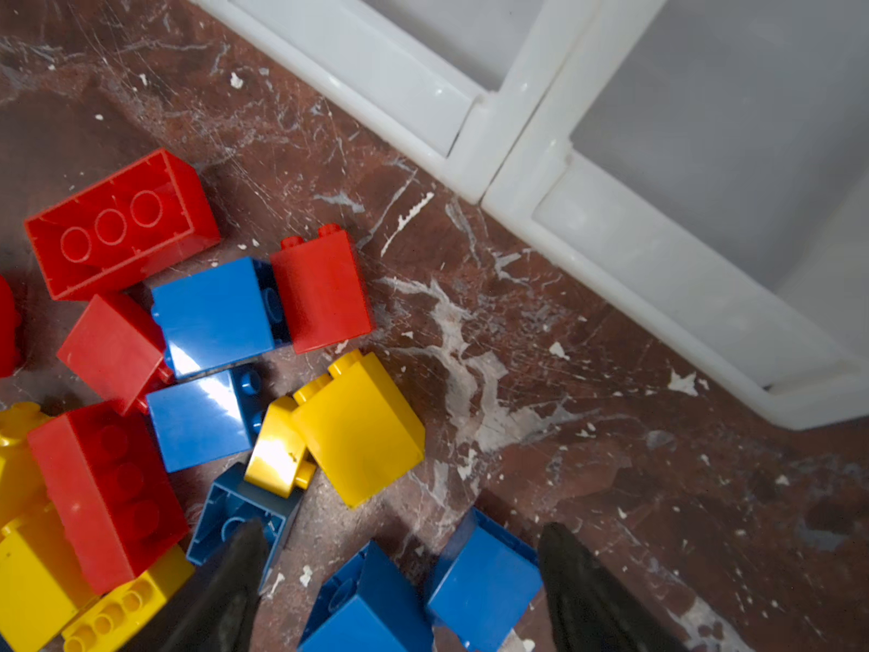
Question: Select the object farther from the gripper's fingertips: the blue lego @ (367,614) or the red lego @ (136,223).
Answer: The red lego.

Question: In the camera image, which side of the hand is the yellow lego @ (360,428) on: right or left?
Answer: Left.

Question: Which way in the image, up or down, should the robot move the yellow lego @ (360,428) to put it at the blue lego @ (367,614)?
Answer: Down.

